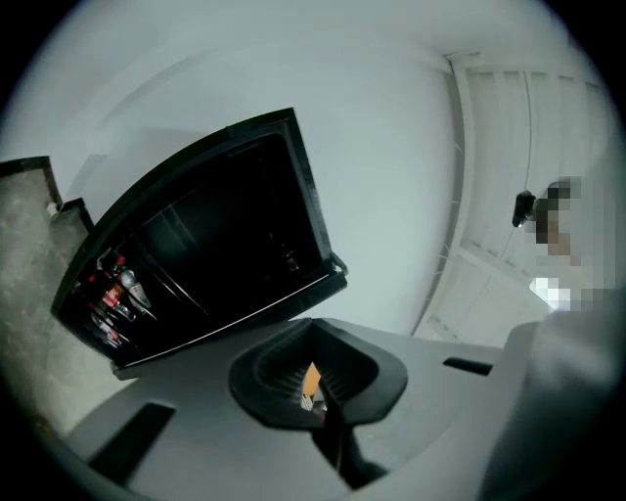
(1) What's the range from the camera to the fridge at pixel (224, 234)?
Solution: ~51.6 cm
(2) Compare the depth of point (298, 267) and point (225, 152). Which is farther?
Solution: point (298, 267)
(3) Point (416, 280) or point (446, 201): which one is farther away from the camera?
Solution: point (416, 280)
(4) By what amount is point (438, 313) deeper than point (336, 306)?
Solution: ~89.9 cm
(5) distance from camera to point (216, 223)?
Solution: ~48.7 cm
